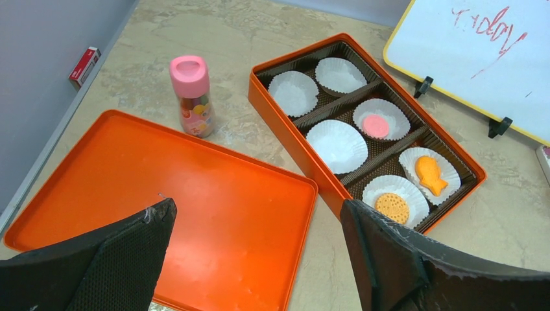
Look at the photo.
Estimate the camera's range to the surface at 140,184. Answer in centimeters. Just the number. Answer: 36.1
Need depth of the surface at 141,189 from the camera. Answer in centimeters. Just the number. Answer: 35.8
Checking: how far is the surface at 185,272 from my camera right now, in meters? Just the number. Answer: 0.322
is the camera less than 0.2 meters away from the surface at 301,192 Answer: No
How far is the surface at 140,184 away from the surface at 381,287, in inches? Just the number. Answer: 13.2
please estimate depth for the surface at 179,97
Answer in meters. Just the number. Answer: 0.328
